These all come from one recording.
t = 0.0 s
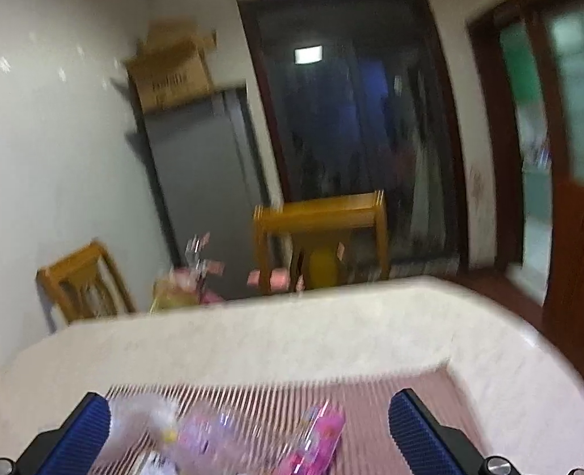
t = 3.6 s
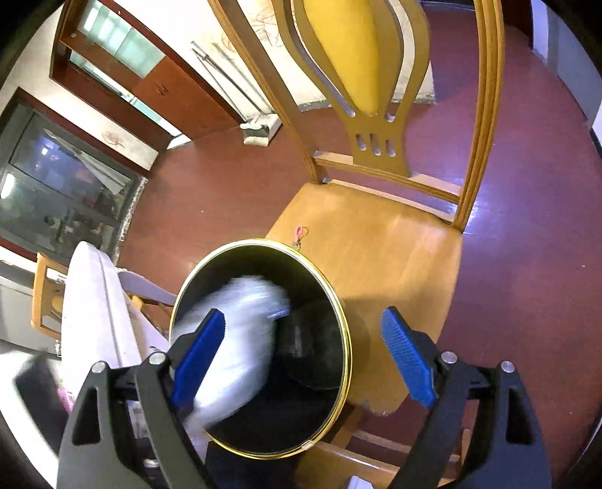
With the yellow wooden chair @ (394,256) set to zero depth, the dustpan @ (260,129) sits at 0.89 m.
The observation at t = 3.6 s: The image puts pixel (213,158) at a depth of 1.62 m.
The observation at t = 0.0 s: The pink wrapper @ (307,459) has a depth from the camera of 0.31 m.
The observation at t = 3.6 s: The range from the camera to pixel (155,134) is 2.16 m.
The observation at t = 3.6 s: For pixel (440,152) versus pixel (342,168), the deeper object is pixel (440,152).
